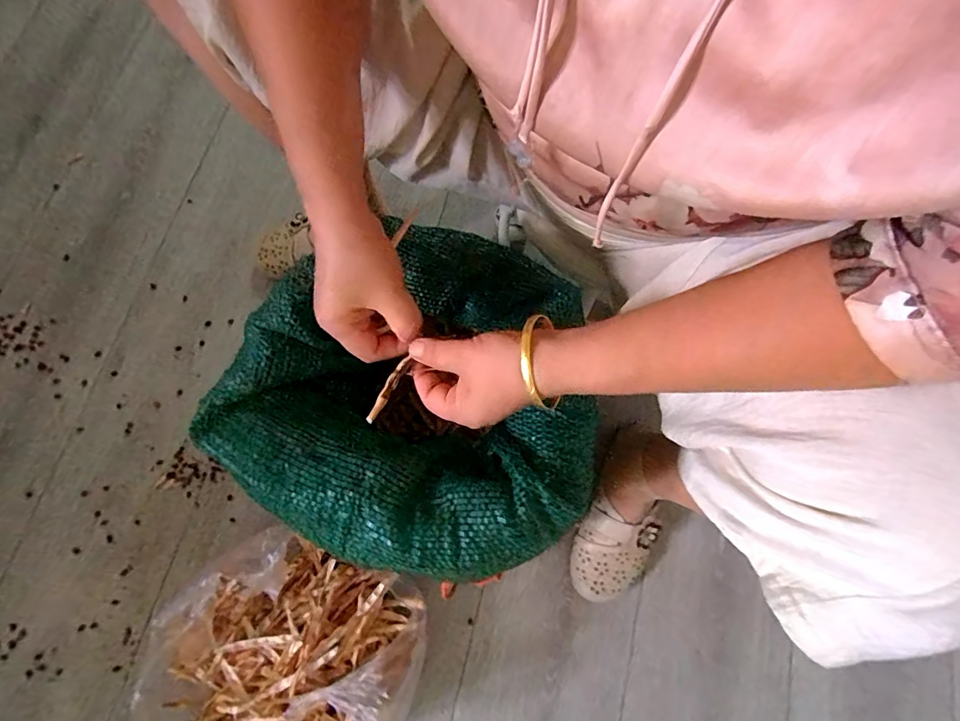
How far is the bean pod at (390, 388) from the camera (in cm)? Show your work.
Edges: (411, 356), (366, 421)
Actual size ≈ 5.7 cm
Size in pixels = √((411 − 366)² + (421 − 356)²) = 79 px
Focal length ≈ 450 px
Distance from the camera = focal length × actual size ÷ size in pixels = 450 × 5.7 ÷ 79 = 32.5 cm
